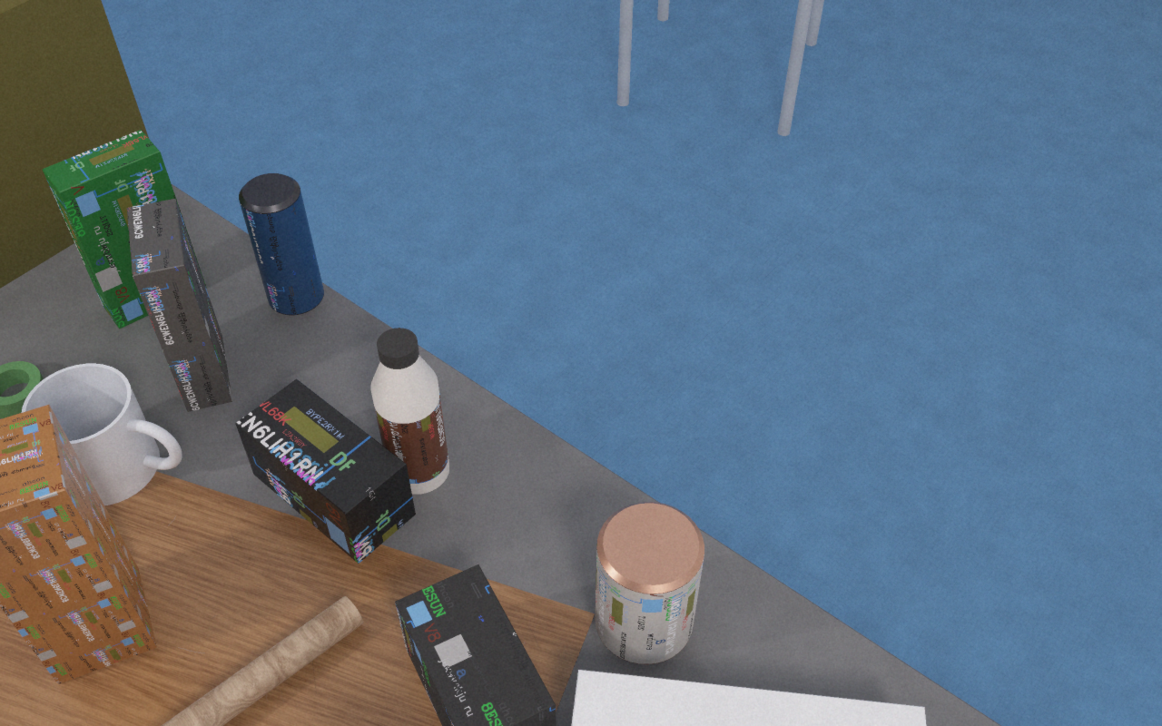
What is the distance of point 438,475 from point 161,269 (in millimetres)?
270

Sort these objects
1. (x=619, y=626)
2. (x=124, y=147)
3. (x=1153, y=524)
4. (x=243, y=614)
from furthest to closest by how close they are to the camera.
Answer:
(x=1153, y=524) → (x=124, y=147) → (x=243, y=614) → (x=619, y=626)

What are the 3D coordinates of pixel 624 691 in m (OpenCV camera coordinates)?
(0.029, 0.219, 0.755)

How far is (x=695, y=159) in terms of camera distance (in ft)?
8.274

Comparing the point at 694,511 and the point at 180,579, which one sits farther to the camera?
the point at 694,511

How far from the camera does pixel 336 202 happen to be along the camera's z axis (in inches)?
95.26

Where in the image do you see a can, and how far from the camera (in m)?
[647, 582], 0.758 m

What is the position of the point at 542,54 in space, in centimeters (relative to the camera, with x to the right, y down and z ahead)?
(-9.5, -75.7, 279.0)

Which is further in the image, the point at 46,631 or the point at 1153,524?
the point at 1153,524

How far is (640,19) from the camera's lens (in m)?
2.897

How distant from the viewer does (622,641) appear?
0.816m

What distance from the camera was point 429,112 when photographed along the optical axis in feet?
8.641

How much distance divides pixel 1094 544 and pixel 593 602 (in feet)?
4.252

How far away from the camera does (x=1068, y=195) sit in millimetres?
2444

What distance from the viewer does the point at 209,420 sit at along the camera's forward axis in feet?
3.244

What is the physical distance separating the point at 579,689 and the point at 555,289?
1.535 meters

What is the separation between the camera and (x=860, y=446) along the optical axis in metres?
1.991

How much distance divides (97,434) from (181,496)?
0.093 m
